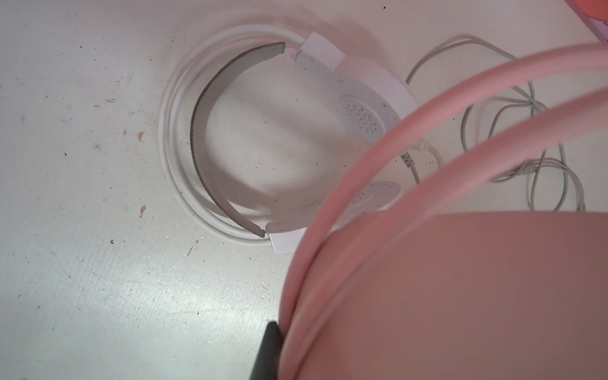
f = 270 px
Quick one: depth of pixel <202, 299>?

approximately 10.6 in

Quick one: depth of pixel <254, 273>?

approximately 11.4 in

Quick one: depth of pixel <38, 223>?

approximately 8.3 in

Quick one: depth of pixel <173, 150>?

approximately 9.6 in

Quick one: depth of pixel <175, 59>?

approximately 9.3 in

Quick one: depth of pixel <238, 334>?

approximately 11.4 in

